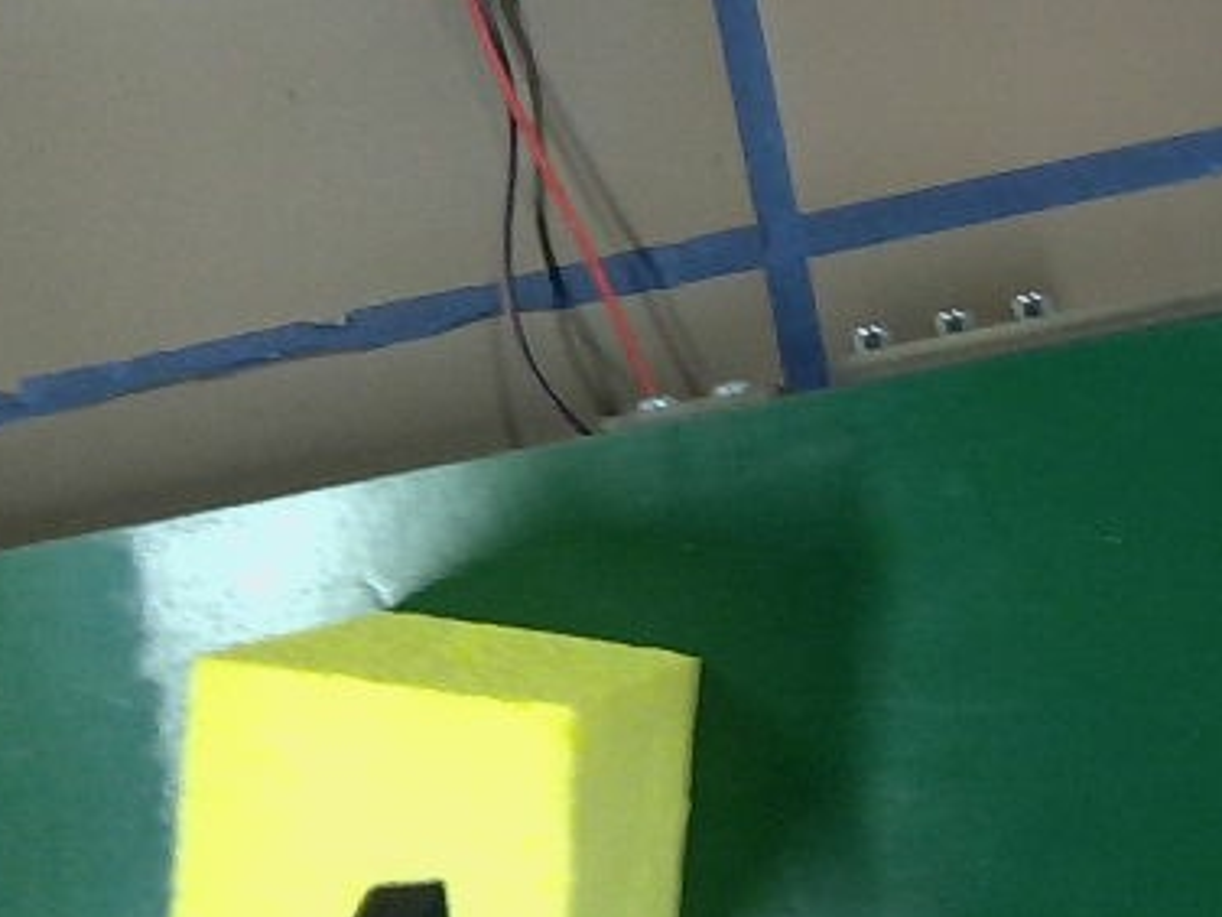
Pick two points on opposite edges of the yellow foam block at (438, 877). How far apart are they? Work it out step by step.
Real size ≈ 8.0 cm
Edge pixels: (178, 854), (677, 900)
Size in the image = √((677 − 178)² + (900 − 854)²) = 501 px
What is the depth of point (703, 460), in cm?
26.2
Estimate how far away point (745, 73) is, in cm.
33.9
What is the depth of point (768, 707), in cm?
25.8
